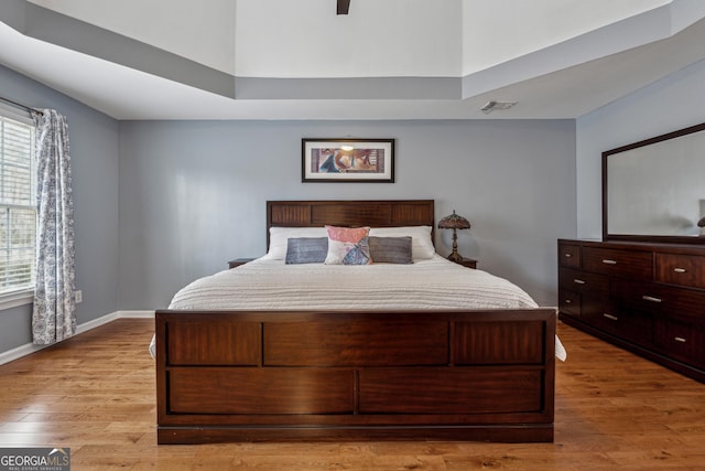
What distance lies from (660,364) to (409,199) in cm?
255

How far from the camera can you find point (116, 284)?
13.4ft

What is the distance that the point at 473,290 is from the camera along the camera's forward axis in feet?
5.99

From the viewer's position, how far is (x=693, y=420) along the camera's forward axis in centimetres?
195

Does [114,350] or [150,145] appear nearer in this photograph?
[114,350]

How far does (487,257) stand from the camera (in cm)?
411

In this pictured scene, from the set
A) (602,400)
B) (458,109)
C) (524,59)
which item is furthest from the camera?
(458,109)

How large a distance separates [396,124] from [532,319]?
2.87m

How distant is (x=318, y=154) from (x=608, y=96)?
288 cm

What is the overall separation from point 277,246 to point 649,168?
3.42 metres

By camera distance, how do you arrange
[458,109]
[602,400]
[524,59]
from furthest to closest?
[458,109], [524,59], [602,400]

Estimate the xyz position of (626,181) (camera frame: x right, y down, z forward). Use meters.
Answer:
(2.58, -0.51, 3.42)

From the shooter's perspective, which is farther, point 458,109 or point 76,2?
point 458,109

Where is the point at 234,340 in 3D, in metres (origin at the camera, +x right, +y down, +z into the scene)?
(-0.57, 0.50, 1.74)

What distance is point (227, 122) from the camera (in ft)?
13.3

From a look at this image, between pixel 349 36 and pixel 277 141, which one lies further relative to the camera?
pixel 277 141

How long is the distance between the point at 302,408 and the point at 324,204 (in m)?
2.55

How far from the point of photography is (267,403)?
1.74 m

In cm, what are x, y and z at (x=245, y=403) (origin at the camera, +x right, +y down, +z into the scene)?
(-51, 80, 174)

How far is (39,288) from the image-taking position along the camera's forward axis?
3002 millimetres

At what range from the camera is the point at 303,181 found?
13.3ft

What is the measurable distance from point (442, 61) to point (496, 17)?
0.53 m

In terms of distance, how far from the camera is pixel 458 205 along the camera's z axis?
13.4 feet
